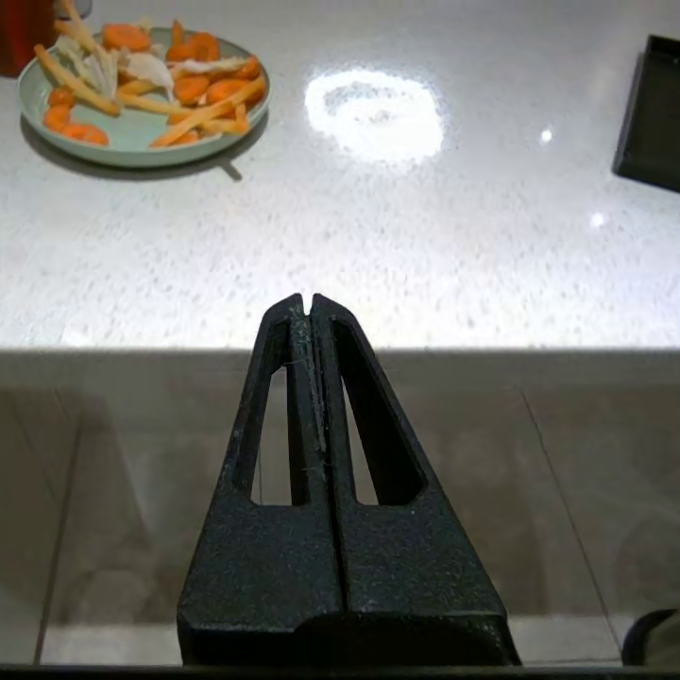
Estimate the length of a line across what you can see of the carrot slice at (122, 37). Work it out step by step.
Actual span: about 3.8 cm
Edges: (102, 37), (149, 37)
Apparent span = 149 - 102 = 47 px
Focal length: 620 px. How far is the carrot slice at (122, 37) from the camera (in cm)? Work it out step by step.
Distance = focal length * actual span / apparent span = 620 * 3.8 / 47 = 50.1 cm
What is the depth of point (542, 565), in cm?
114.9
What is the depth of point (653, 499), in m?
1.244
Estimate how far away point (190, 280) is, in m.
0.376
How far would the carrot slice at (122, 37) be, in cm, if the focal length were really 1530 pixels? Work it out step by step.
Distance = focal length * actual span / apparent span = 1530 * 3.8 / 47 = 123.7 cm
